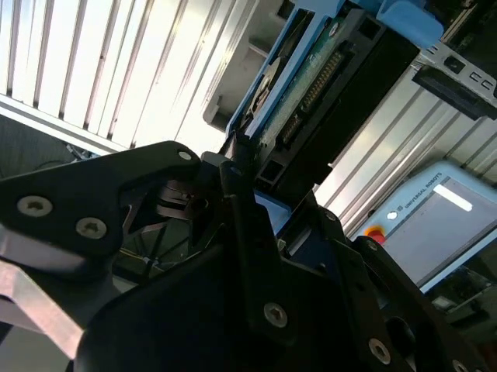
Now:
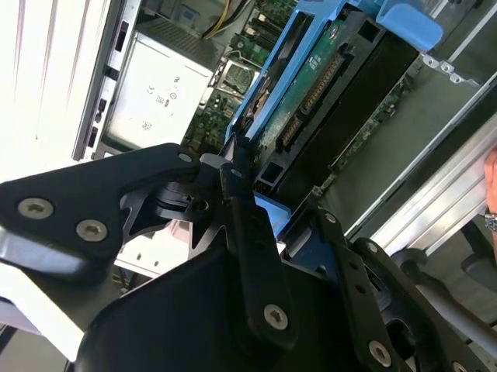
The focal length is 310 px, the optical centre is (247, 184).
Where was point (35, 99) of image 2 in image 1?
out of view
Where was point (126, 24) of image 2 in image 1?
out of view
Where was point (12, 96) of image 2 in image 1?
out of view
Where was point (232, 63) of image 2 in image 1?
out of view
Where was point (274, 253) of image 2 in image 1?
on the gripper
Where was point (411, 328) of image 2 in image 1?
on the gripper
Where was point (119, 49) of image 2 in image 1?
out of view
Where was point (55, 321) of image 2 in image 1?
on the gripper
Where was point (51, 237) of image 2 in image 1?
on the gripper
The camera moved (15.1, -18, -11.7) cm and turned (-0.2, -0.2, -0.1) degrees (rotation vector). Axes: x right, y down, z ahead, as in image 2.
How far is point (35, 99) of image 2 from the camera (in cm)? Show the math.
Match in image 1: out of view, so can't triangulate
Depth by eye ≈ 48.3 cm
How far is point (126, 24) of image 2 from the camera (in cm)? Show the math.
Match in image 1: out of view, so can't triangulate
Depth by eye ≈ 26.9 cm
